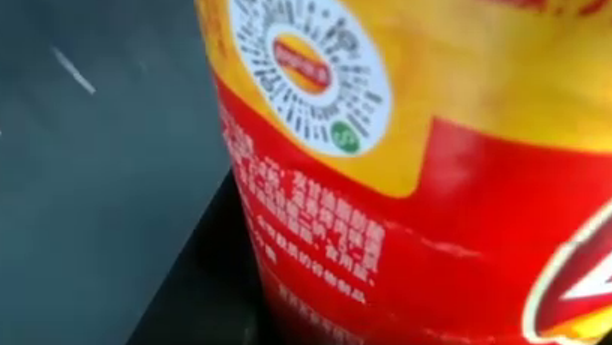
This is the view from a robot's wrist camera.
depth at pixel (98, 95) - 24.3 cm
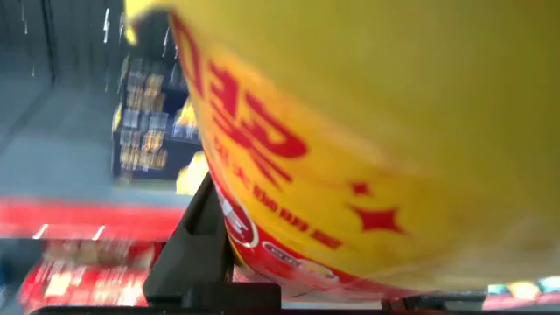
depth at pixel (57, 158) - 40.0 cm
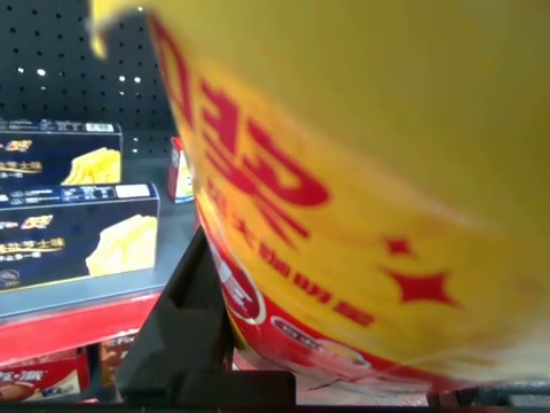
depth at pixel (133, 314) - 41.6 cm
